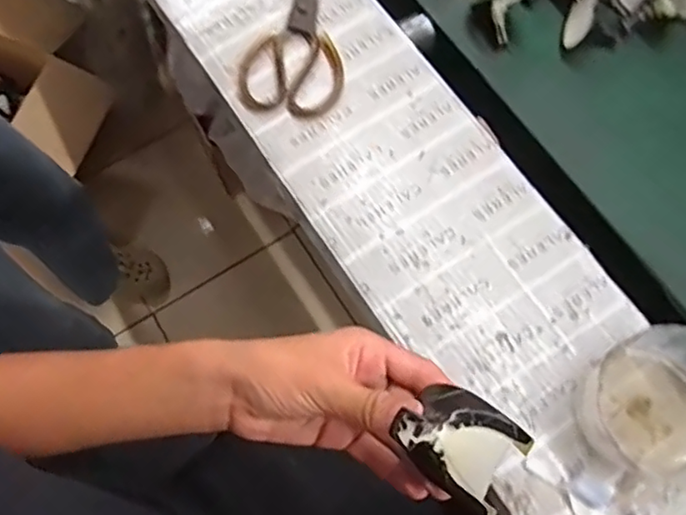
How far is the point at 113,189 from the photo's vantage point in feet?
5.178

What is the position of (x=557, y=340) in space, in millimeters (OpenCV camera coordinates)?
(186, 74, 554)

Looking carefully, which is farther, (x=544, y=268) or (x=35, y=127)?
(x=35, y=127)

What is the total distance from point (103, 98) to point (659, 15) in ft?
3.454

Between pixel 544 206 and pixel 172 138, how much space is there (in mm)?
1193

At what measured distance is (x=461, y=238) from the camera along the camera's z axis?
1.904ft

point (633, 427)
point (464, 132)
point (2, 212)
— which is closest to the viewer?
point (633, 427)

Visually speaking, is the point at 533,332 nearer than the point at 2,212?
Yes

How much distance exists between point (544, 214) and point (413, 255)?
5.10 inches

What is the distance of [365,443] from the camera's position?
366 millimetres

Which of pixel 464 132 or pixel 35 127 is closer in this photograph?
pixel 464 132

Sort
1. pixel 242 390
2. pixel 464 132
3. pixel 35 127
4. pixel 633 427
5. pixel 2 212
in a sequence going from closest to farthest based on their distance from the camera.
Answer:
pixel 242 390
pixel 633 427
pixel 464 132
pixel 2 212
pixel 35 127

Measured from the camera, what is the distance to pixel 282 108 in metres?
0.621

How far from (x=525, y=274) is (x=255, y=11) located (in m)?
0.392

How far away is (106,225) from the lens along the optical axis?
1582mm

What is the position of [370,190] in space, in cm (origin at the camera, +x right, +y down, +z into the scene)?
(2.4, -6.3, 59.4)

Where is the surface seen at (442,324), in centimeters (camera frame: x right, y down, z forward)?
(8.7, 6.0, 55.5)

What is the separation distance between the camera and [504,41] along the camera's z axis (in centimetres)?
66.9

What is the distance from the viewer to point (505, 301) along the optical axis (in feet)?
1.857

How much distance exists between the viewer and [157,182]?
1.594 m

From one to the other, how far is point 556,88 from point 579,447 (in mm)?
373

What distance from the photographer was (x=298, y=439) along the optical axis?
36.8 centimetres

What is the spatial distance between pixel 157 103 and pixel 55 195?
2.283 ft
